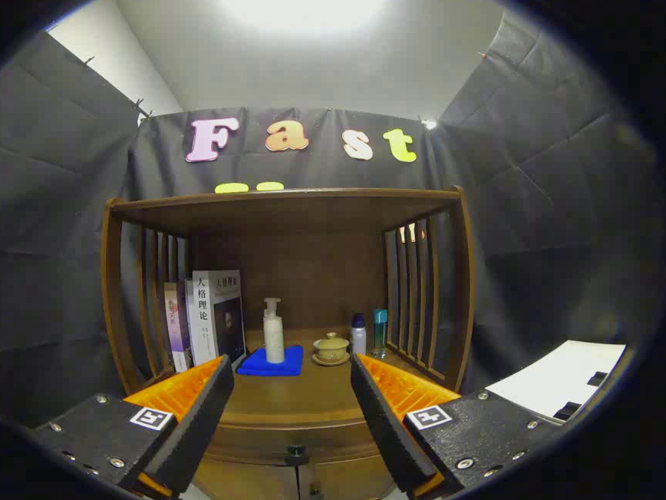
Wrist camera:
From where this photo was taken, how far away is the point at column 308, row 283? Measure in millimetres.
649 mm

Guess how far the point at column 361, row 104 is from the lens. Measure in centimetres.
227.5 cm

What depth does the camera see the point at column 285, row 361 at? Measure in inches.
20.3 in

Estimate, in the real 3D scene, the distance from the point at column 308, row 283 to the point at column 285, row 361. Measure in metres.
0.236 m

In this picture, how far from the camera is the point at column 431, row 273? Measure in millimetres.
451 mm

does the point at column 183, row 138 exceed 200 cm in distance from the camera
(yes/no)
no

